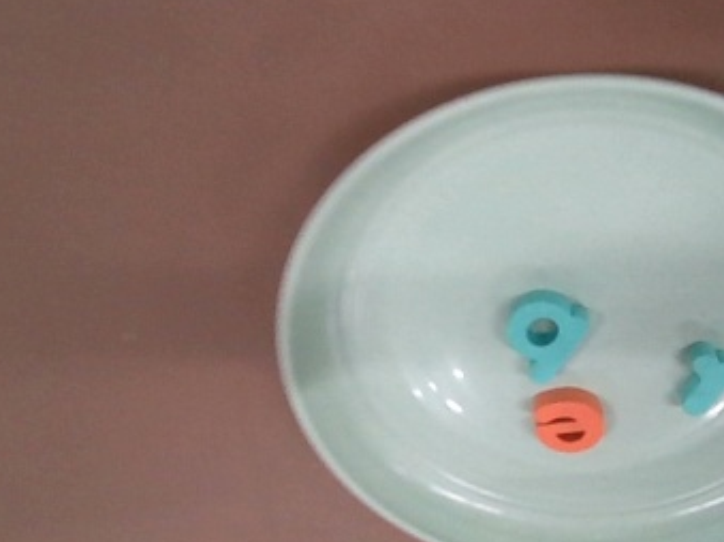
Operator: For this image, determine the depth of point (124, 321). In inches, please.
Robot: approximately 12.6in
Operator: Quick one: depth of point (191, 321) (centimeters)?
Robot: approximately 31.3cm
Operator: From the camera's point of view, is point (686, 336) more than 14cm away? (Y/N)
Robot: Y
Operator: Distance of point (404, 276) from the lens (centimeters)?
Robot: approximately 27.7cm
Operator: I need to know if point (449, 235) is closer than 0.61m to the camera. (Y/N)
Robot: Y
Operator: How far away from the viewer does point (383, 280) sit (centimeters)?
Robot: approximately 27.9cm
